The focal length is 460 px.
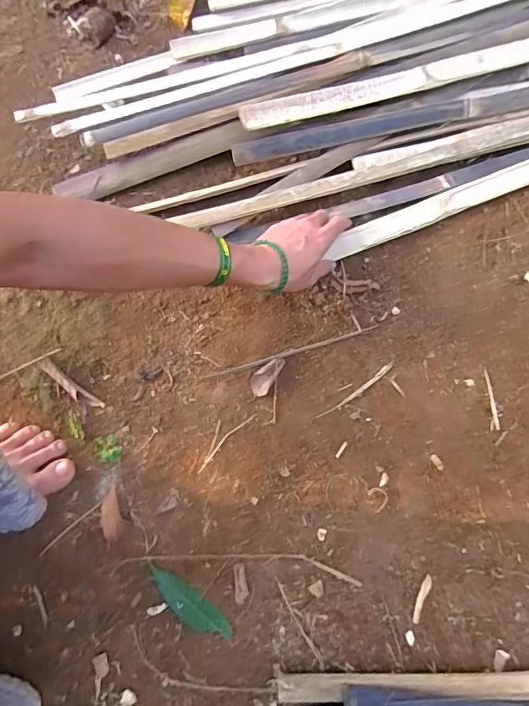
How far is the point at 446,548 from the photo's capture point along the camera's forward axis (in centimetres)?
52.5

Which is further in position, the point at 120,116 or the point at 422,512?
the point at 120,116

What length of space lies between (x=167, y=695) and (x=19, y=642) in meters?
0.171

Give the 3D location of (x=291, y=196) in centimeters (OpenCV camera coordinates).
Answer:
(3.7, -21.1, 61.1)

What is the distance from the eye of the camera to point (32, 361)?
0.600 metres

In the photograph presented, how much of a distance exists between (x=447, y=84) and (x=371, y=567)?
0.641 m

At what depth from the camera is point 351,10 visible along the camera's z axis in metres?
0.702

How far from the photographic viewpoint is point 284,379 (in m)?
0.579

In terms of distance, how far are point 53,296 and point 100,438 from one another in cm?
20.3

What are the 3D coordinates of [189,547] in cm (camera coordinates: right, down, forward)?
(-8.6, 22.6, 54.8)

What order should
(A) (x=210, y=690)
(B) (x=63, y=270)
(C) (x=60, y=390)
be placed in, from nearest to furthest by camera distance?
(B) (x=63, y=270) → (A) (x=210, y=690) → (C) (x=60, y=390)

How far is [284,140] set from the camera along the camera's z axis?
2.026 ft

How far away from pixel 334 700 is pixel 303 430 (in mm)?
272

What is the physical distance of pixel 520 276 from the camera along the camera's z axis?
58.4cm

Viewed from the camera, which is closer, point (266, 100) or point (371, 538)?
point (371, 538)

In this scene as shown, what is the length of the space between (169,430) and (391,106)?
531 millimetres

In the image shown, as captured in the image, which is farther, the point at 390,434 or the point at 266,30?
the point at 266,30

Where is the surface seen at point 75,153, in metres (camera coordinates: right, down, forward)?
(-0.286, -0.304, 0.697)

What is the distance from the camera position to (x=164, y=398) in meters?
0.592

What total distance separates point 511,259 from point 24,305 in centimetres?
64.9

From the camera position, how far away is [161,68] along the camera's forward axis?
2.329ft

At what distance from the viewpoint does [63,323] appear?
614mm

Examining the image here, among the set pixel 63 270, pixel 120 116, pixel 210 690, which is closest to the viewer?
pixel 63 270
